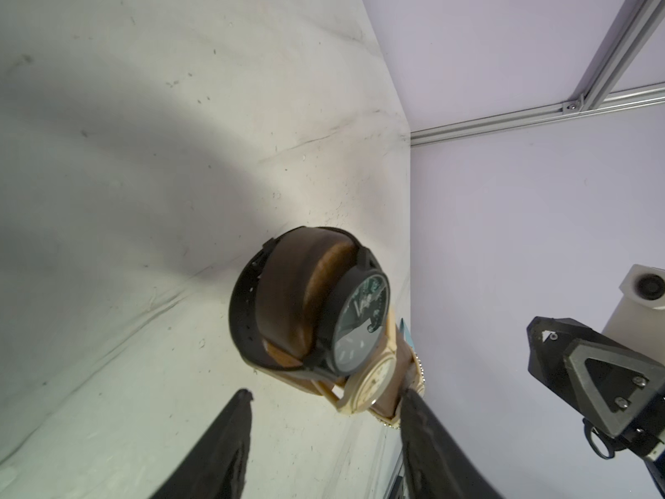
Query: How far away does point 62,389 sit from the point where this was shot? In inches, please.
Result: 3.9 inches
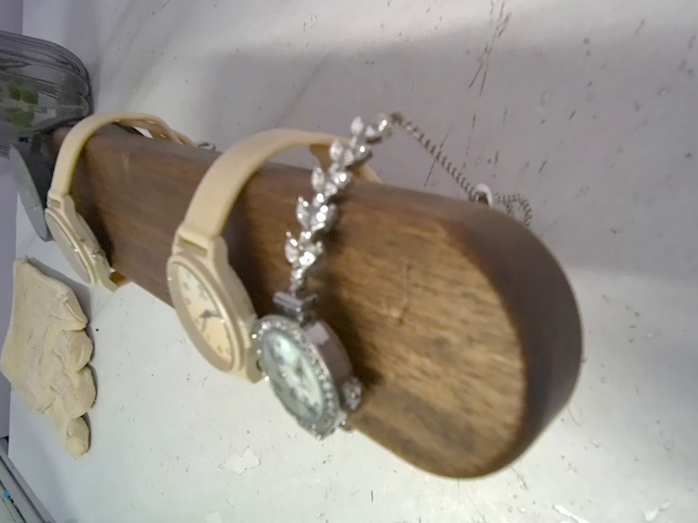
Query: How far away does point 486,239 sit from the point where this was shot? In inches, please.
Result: 2.9 inches
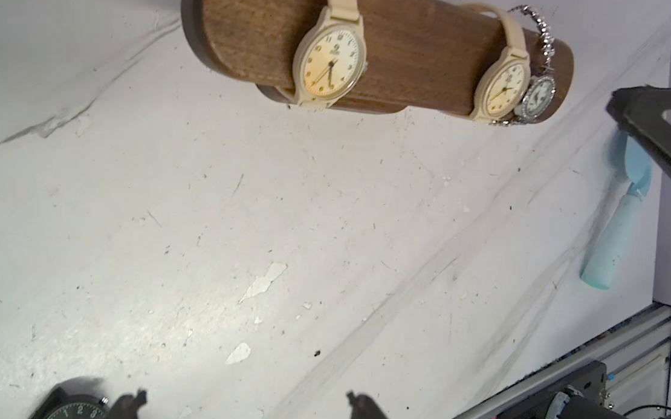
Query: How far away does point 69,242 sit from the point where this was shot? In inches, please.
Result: 7.4 inches
